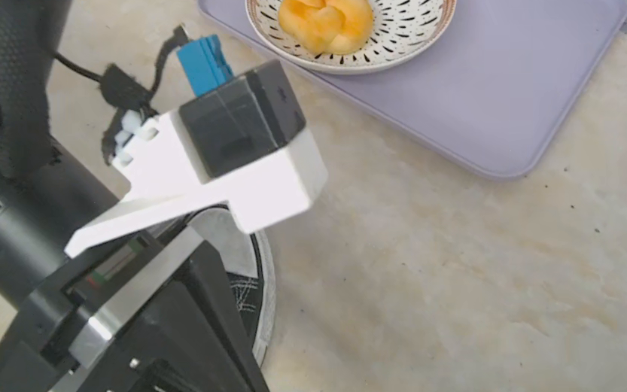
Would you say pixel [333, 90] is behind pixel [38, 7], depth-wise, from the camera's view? Yes.
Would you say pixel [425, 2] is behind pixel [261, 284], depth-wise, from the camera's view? Yes.
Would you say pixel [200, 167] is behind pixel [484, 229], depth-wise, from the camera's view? No.
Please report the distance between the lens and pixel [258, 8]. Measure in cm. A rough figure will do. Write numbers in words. Forty-eight centimetres.
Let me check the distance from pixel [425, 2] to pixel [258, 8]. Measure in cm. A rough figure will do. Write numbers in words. Seventeen centimetres.
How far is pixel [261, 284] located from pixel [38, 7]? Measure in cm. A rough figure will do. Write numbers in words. Twenty-four centimetres.
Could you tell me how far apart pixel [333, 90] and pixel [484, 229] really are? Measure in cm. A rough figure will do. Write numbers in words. Seventeen centimetres.
